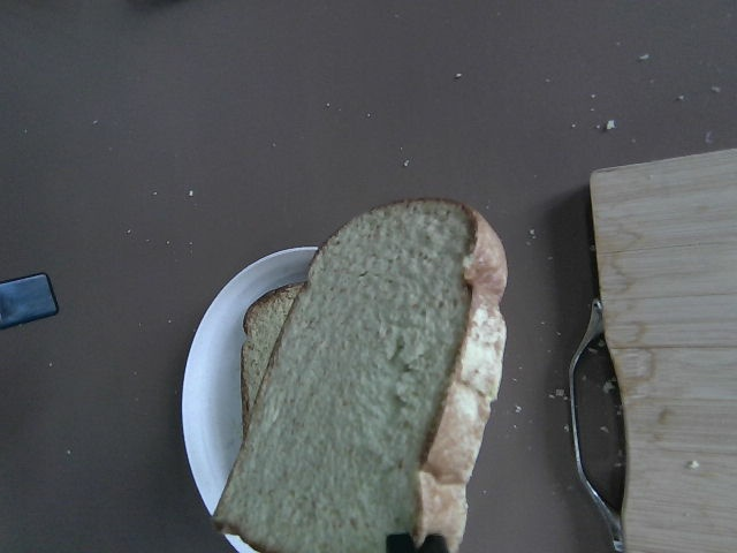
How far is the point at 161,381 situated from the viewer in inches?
16.19

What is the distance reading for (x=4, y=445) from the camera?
508 mm

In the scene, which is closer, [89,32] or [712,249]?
[712,249]

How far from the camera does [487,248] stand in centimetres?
14.7

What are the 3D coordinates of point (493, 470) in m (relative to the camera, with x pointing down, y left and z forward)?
(0.105, -0.066, 0.287)

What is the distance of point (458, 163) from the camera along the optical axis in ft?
1.006

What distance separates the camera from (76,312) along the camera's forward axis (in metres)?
0.466

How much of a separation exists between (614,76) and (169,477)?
15.61 inches

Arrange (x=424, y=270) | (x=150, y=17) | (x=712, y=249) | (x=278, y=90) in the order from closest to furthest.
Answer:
(x=424, y=270) < (x=712, y=249) < (x=278, y=90) < (x=150, y=17)

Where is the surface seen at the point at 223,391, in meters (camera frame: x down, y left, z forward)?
(0.079, 0.100, 0.363)

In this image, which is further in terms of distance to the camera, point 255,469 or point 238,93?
point 238,93

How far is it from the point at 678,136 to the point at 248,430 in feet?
0.773

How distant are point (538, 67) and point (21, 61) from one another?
51.6cm

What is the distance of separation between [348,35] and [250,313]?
193 mm

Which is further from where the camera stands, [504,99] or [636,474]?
[504,99]

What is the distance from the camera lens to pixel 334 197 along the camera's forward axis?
1.135ft

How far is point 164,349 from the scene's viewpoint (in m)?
0.412

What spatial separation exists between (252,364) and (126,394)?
0.512ft

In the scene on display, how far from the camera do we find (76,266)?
469 millimetres

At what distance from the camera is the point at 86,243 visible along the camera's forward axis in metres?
0.464

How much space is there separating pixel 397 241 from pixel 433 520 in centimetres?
7.9

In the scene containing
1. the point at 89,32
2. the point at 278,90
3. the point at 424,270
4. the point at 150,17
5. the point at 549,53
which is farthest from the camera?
the point at 89,32

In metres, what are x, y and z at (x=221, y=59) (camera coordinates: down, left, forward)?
(-0.163, 0.112, 0.402)
